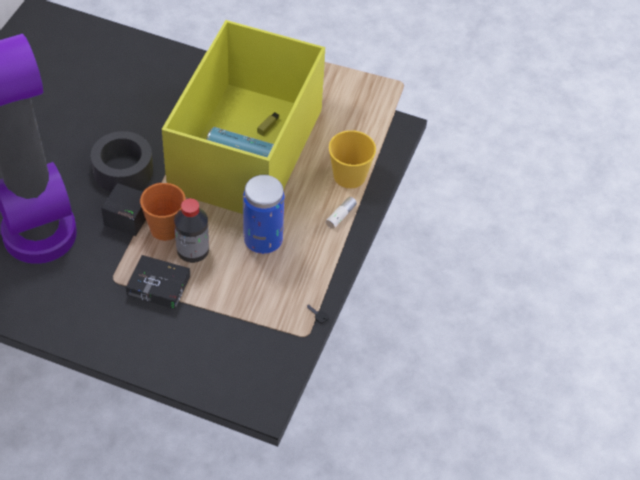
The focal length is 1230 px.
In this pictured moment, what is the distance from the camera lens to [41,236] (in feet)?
7.08

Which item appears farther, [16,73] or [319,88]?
[319,88]

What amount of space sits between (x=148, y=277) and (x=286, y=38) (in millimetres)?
527

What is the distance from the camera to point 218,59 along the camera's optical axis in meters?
2.34

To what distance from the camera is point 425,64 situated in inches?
137.07

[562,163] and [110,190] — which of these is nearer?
[110,190]

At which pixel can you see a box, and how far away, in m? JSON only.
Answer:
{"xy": [124, 210], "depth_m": 2.188}

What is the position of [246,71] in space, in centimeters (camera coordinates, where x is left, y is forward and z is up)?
(14.4, 240.6, 32.9)

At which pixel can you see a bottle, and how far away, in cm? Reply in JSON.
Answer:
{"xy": [191, 232], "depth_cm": 211.8}

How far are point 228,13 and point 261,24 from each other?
0.346 feet

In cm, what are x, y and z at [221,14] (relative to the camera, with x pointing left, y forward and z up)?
(28.5, 356.9, 65.3)

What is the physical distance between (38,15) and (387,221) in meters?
1.04

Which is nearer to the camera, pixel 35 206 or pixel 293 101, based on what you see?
pixel 35 206

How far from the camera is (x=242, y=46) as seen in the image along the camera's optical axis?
235.7 cm

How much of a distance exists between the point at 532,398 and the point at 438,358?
0.23 metres

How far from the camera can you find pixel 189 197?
2.28 m

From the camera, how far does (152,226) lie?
2182 millimetres

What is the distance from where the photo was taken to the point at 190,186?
7.377 feet

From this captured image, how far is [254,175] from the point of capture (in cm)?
216.1
